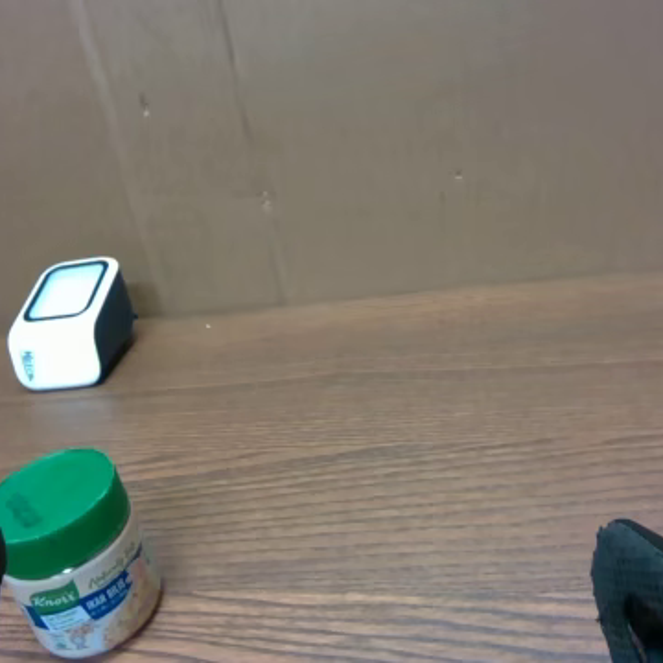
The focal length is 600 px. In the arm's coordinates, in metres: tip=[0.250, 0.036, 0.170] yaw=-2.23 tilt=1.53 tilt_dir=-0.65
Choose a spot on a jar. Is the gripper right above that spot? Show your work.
Jar: at (70, 555)
Going straight down, the gripper lands: below the image
Offset right in the image ≈ -0.131 m
Offset up in the image ≈ 0.124 m
Image right, in the arm's axes = (cos(yaw), sin(yaw)) = (cos(-2.23), sin(-2.23)) = (-0.612, -0.790)
Image up, in the arm's axes = (-sin(yaw), cos(yaw)) = (0.790, -0.612)
Move = offset right * image right + offset up * image up = -0.131 * (-0.612, -0.790) + 0.124 * (0.790, -0.612) = (0.178, 0.028) m
Target = tip + move = (0.250, 0.036) + (0.178, 0.028) = (0.428, 0.064) m
Distance to move = sqrt(0.178^2 + 0.028^2) = 0.180 m
Lined up (within 0.02 m)? 0.180 >= 0.02, so no
